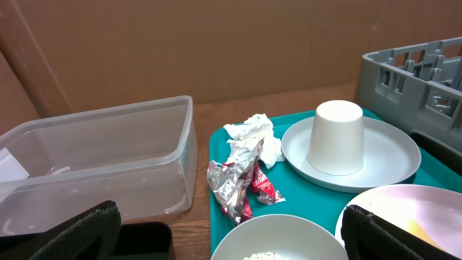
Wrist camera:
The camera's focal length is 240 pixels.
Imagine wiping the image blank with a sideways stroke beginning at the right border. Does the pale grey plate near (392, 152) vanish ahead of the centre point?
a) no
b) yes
b) yes
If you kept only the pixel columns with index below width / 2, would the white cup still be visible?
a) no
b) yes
a) no
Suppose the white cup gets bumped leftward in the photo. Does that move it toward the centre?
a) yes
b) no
a) yes
